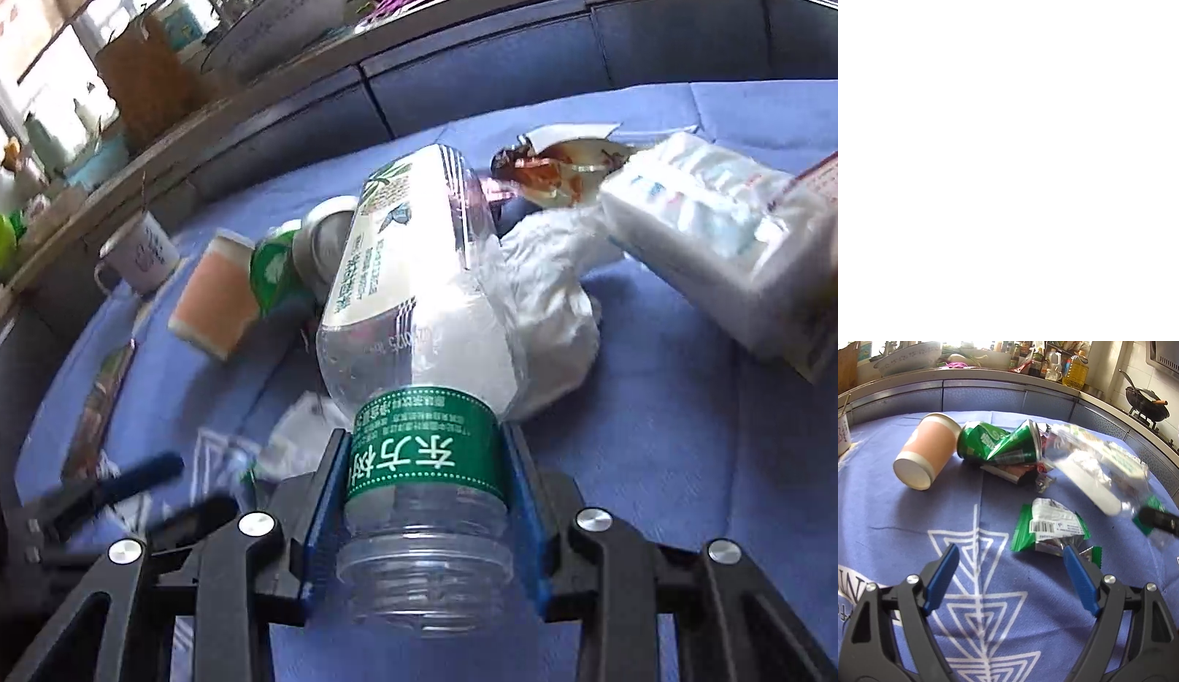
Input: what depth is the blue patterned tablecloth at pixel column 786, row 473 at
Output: ~122 mm
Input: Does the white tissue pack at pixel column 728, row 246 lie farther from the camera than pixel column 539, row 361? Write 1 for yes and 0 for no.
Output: 0
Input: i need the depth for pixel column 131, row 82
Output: ~940 mm
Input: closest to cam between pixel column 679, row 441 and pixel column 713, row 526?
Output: pixel column 713, row 526
